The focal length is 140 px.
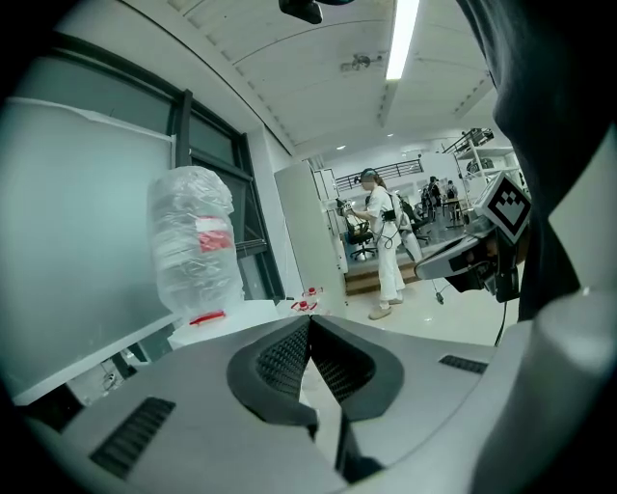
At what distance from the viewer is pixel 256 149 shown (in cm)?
165.7

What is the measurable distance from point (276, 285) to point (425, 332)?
66.06 inches

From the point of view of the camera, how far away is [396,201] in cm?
157.4

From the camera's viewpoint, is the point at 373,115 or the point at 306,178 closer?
the point at 306,178

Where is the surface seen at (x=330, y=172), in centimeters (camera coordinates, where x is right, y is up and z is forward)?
(29.2, 100.8, 187.2)

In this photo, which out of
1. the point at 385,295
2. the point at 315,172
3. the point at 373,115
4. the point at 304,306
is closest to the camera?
the point at 304,306

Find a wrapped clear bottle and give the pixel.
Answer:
(193,241)

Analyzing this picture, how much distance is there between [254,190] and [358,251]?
2775mm

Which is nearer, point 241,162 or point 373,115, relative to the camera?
point 241,162

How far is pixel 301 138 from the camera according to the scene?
105.60 inches

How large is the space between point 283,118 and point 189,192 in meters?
2.563

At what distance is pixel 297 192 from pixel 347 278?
1.801 metres

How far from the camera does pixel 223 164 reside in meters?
1.188

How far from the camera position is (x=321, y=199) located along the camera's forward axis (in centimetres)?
183.6

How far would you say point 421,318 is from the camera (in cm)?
116.3

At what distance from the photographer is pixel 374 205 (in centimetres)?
151.9

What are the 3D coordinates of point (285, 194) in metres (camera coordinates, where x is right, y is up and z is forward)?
(-0.271, 0.594, 1.636)

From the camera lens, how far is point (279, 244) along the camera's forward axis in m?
1.711
